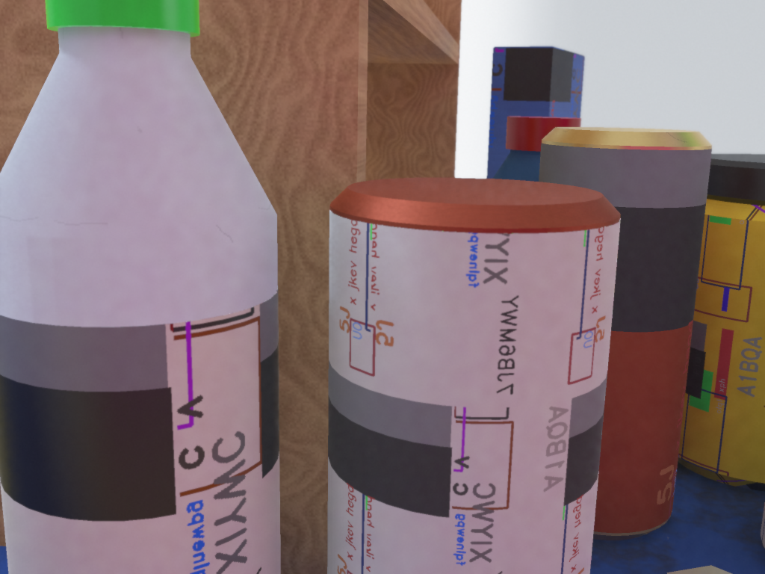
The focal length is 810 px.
depth to the spot at pixel 456,391	16.3cm
depth to the spot at pixel 428,496	17.0cm
depth to the spot at pixel 330,316	18.6cm
depth to the spot at pixel 243,113	21.7cm
depth to the spot at pixel 716,350	30.2cm
depth to the spot at pixel 258,465	17.5cm
camera-to-spot at pixel 323,466 distance	23.7cm
